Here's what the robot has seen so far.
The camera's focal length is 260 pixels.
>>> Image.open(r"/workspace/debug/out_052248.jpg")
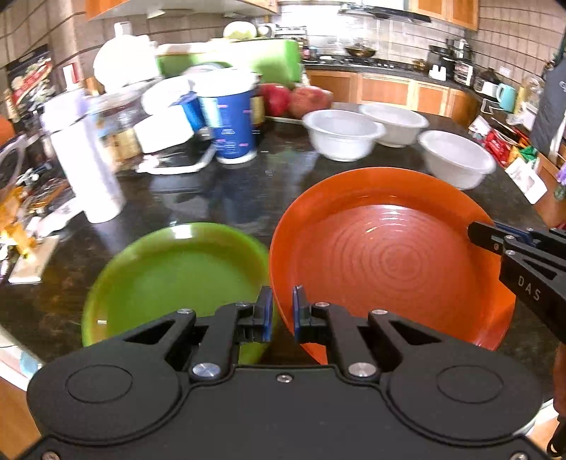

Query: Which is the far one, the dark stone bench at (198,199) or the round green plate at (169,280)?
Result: The dark stone bench.
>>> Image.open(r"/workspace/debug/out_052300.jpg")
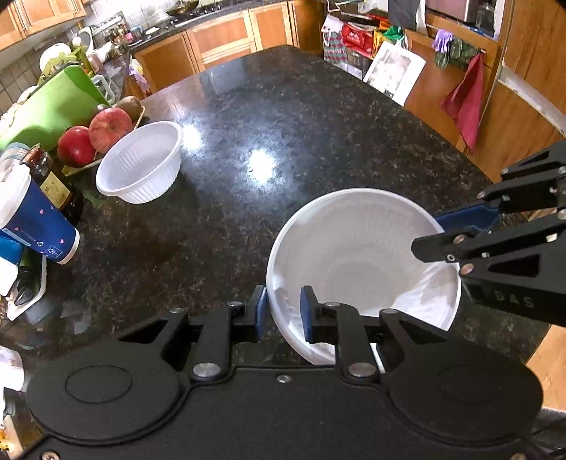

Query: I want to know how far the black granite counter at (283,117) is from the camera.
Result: 38.2 cm.
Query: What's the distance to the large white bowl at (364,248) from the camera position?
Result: 20.3 cm.
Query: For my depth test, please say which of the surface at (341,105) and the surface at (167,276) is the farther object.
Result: The surface at (341,105).
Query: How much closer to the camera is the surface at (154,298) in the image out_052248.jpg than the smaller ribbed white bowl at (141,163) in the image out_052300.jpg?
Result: 10.6 cm.
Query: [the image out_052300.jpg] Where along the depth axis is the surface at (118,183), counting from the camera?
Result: 31.4 cm.
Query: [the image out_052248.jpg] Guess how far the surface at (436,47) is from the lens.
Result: 217.9 cm.
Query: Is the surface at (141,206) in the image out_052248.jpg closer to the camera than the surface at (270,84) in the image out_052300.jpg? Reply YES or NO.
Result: YES.
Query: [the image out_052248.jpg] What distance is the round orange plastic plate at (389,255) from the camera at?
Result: 20.0 cm.
